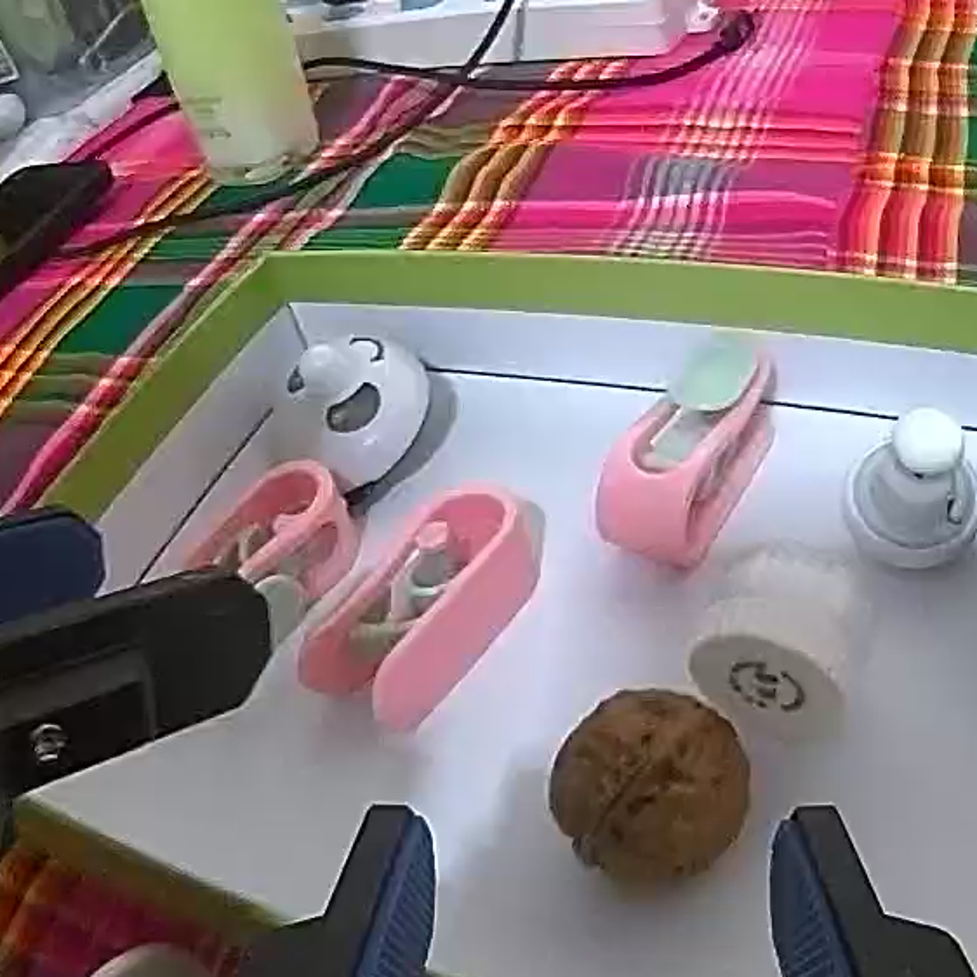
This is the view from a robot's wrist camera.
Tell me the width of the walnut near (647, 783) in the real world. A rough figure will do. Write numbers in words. twenty-nine millimetres
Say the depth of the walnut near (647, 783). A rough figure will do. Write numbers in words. one hundred forty-six millimetres
